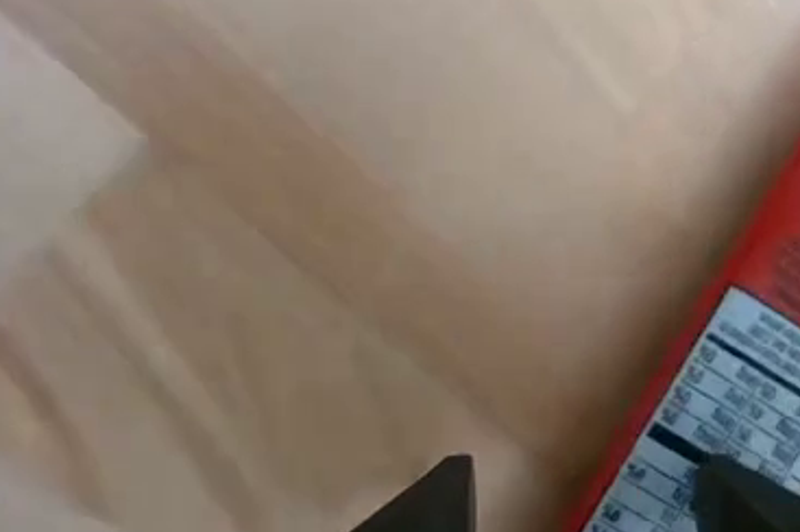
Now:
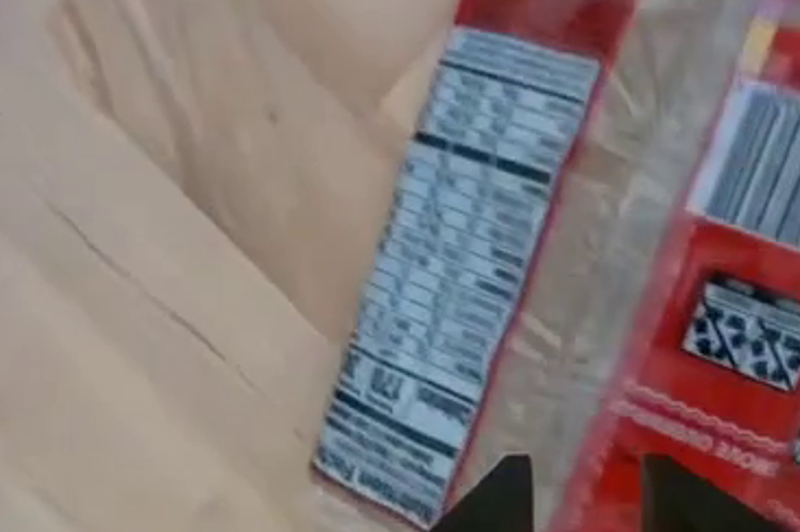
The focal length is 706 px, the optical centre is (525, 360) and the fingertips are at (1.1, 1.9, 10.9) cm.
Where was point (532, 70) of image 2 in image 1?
out of view
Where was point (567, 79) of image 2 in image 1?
out of view
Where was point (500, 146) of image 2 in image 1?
[786, 480]
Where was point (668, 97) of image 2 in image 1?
out of view
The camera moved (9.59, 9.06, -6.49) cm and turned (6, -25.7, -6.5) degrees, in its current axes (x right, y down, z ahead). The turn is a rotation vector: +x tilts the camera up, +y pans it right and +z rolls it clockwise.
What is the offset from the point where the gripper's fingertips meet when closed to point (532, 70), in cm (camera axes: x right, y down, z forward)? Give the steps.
In image 1: out of view, so can't triangulate
Depth by eye ≈ 14.2 cm
Right of the camera = (x - centre x) × depth / focal length = (532 - 525) × 14.2 / 706 = 0.1 cm
Down from the camera = (y - centre y) × depth / focal length = (70 - 360) × 14.2 / 706 = -5.8 cm
Offset = (right, down, depth) - fingertips = (0.1, -5.8, 14.2) - (1.1, 1.9, 10.9) = (-1.0, -7.7, 3.3) cm
Is that point where the fingertips would close? no
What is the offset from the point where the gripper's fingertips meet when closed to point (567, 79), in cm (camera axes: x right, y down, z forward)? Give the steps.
In image 1: out of view, so can't triangulate
Depth by eye ≈ 14.0 cm
Right of the camera = (x - centre x) × depth / focal length = (567 - 525) × 14.0 / 706 = 0.8 cm
Down from the camera = (y - centre y) × depth / focal length = (79 - 360) × 14.0 / 706 = -5.6 cm
Offset = (right, down, depth) - fingertips = (0.8, -5.6, 14.0) - (1.1, 1.9, 10.9) = (-0.3, -7.5, 3.1) cm
Is that point where the fingertips would close? no
